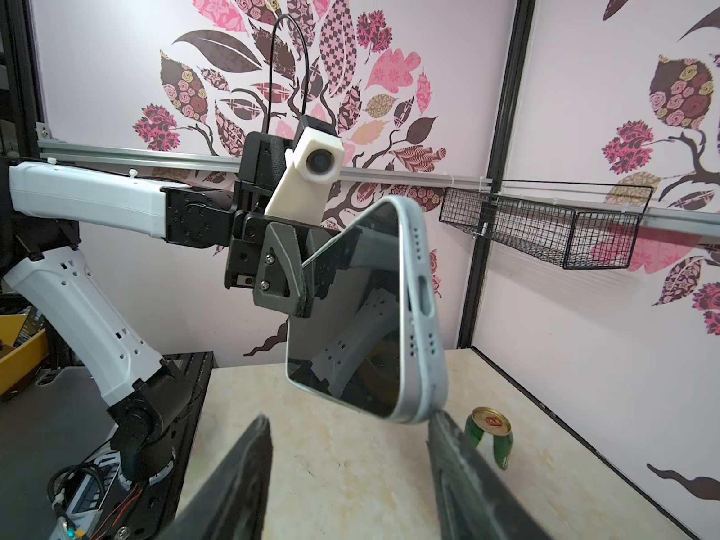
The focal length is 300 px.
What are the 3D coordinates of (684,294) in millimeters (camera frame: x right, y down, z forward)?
(525, 36, 508)

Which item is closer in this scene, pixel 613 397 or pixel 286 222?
pixel 286 222

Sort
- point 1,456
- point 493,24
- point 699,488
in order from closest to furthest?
point 1,456 < point 699,488 < point 493,24

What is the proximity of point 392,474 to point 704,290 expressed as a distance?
0.556m

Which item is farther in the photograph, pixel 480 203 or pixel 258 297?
pixel 480 203

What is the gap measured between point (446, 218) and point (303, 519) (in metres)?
0.695

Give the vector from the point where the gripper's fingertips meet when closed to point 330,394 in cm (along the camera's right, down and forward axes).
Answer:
(-1.2, 0.9, 5.2)

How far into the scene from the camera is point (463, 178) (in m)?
0.806

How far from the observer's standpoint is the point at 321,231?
255mm

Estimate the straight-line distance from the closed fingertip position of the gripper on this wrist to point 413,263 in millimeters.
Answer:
54

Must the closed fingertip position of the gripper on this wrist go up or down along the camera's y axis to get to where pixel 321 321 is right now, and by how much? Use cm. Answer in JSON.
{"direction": "up", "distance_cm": 2.2}

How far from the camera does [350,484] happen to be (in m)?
0.475

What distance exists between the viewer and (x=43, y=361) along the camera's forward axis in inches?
24.78

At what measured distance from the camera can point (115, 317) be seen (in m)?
0.398

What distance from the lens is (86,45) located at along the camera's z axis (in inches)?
21.10

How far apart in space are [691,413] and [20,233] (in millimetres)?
960

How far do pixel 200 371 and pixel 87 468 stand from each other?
0.259 m

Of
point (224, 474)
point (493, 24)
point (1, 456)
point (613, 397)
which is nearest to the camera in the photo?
point (224, 474)

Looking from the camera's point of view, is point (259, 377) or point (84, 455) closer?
point (84, 455)

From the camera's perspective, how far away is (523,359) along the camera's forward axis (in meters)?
0.792

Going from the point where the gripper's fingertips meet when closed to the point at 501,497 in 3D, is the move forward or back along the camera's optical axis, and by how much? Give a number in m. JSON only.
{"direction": "back", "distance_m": 0.032}

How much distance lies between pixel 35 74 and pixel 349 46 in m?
0.602

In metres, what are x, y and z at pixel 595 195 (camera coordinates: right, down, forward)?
(0.470, -0.139, 0.616)

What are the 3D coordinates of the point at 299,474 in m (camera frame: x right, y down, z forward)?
(-0.096, 0.298, 0.481)

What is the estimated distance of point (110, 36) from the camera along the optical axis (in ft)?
1.781

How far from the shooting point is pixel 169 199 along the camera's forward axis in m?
0.314

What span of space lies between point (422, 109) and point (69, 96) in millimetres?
744
